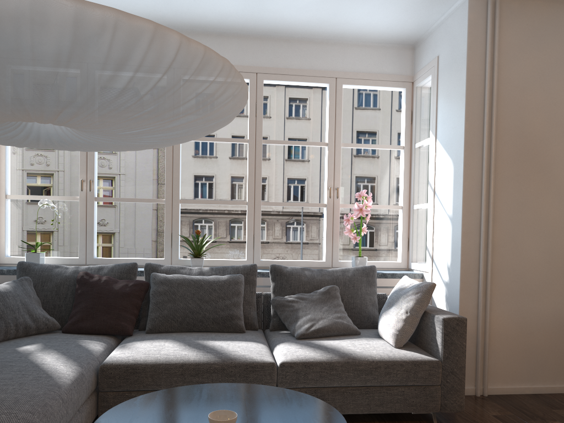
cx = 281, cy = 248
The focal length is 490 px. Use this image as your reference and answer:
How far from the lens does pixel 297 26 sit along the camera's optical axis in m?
3.93

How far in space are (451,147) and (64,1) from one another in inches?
119

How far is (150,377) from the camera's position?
2598 mm

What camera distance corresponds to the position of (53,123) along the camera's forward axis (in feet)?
5.13

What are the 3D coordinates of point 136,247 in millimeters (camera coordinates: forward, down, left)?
(58370, -132, 17393)

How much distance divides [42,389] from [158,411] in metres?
0.68

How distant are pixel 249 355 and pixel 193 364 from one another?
32 cm

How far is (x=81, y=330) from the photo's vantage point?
10.3 ft

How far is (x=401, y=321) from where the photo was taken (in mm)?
3013

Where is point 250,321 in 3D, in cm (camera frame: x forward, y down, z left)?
(345, 52, 22)

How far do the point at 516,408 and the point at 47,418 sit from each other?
2.80 meters

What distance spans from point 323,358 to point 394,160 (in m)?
52.4

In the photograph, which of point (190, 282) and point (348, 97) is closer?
point (190, 282)

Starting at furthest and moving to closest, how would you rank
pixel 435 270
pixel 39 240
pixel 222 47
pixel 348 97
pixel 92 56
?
pixel 39 240, pixel 348 97, pixel 222 47, pixel 435 270, pixel 92 56

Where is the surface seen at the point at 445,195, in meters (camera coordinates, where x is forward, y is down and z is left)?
(3.65, -0.39, -1.23)

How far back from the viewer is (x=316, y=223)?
57030 millimetres

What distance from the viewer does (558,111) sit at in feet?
11.4

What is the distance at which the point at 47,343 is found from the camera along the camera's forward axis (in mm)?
2855

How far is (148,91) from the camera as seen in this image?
1.38m

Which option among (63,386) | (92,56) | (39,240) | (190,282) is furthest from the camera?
(39,240)

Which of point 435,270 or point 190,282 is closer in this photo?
point 190,282

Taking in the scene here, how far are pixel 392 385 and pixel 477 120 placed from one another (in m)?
1.92
